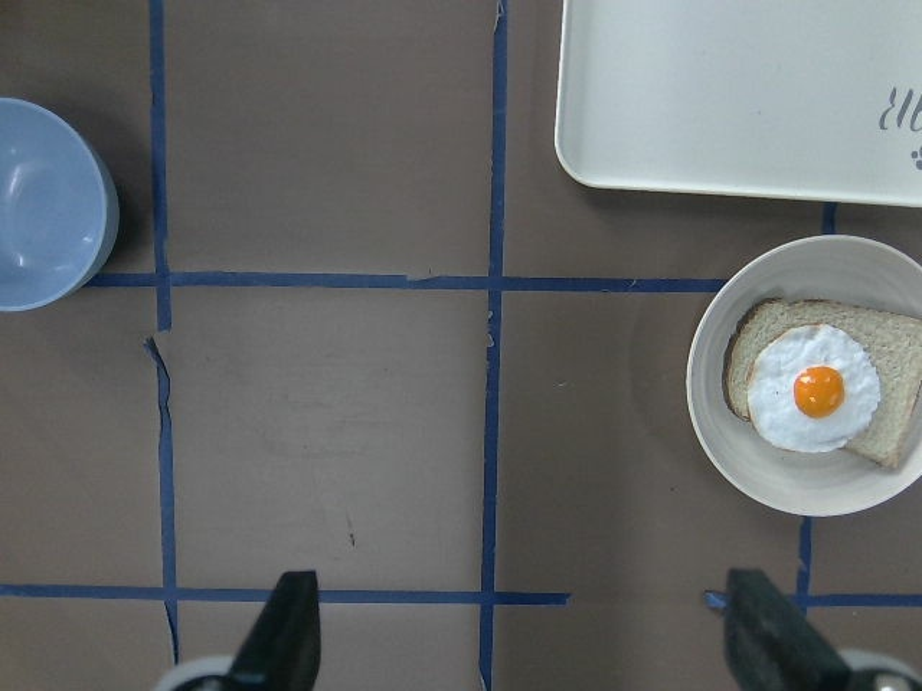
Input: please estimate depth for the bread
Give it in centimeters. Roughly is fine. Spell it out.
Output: Forty-seven centimetres
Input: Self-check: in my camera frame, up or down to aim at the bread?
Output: Up
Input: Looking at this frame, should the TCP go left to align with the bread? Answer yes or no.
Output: No
